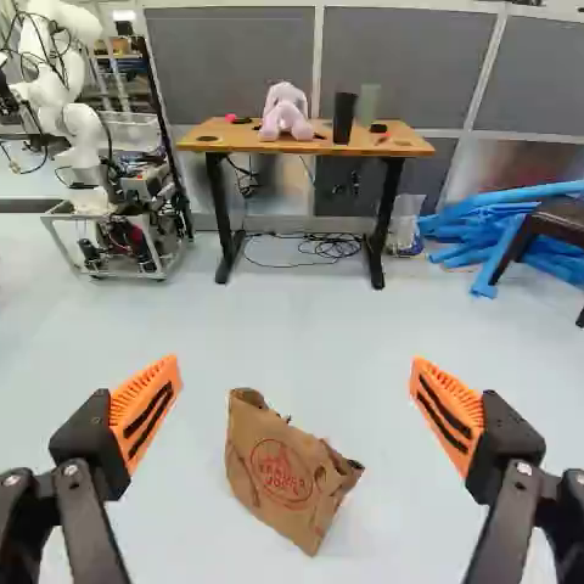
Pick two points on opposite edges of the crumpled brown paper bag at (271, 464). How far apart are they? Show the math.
Real size ≈ 33.5 cm
Opposite edges: (226, 432), (336, 510)
Size in the image = √((336 − 226)² + (510 − 432)²) = 135 px
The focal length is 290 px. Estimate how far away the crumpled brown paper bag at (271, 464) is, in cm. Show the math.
Depth = focal length × real size / size in the image = 290 × 33.5 / 135 = 72.0 cm
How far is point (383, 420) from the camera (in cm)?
105.1
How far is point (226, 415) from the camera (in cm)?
107.2
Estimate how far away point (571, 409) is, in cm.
107.0
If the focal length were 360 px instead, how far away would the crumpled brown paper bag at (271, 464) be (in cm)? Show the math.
Depth = focal length × real size / size in the image = 360 × 33.5 / 135 = 89.3 cm
